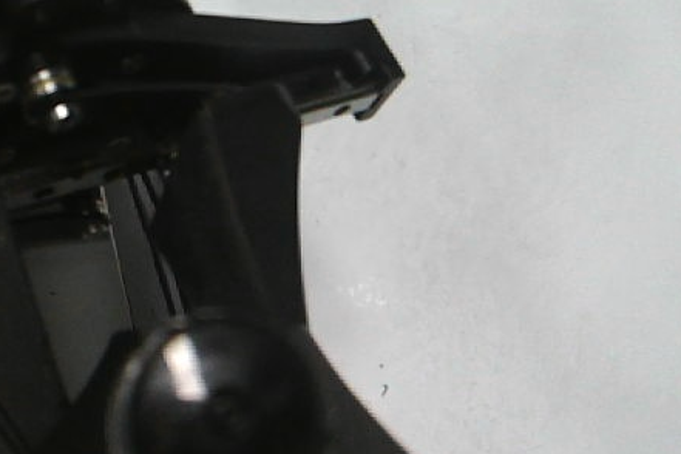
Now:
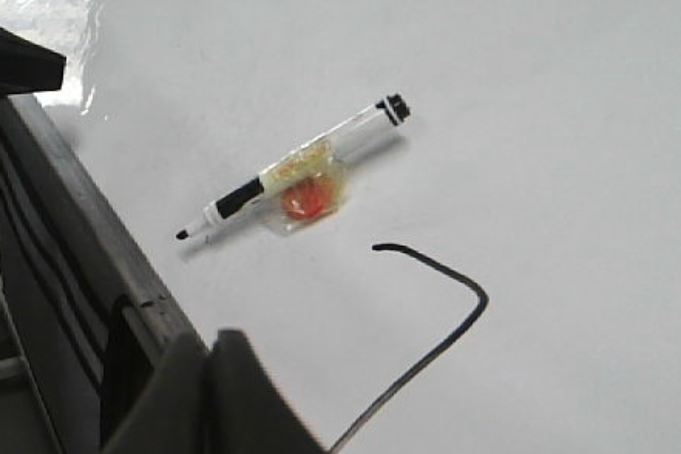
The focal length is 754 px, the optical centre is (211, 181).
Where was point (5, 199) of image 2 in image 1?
hidden
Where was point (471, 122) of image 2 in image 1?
out of view
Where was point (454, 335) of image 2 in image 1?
out of view
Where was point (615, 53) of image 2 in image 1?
out of view
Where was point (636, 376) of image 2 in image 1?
out of view
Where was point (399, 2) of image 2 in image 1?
out of view
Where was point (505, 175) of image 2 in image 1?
out of view
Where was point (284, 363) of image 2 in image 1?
out of view
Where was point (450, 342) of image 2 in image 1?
out of view
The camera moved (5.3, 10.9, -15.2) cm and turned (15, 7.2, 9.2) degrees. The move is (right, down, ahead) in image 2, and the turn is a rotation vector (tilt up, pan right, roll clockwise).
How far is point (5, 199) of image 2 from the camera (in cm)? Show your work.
Same point in image 1: hidden, so can't triangulate
Depth by eye ~ 88.9 cm
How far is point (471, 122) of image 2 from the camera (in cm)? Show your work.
Same point in image 1: out of view, so can't triangulate
Depth by eye ~ 36.7 cm
